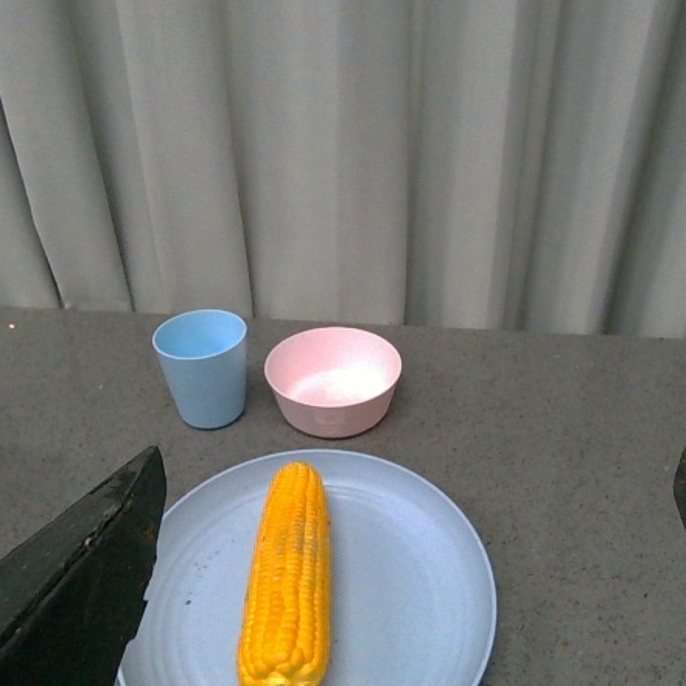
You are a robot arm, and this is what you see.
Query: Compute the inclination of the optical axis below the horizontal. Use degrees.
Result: 33 degrees
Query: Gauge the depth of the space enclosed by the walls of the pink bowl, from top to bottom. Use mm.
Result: 42 mm
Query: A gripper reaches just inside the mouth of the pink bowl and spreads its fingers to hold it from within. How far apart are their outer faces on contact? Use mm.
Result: 110 mm
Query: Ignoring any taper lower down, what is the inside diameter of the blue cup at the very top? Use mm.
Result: 71 mm
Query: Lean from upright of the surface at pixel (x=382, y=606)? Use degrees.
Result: 88 degrees
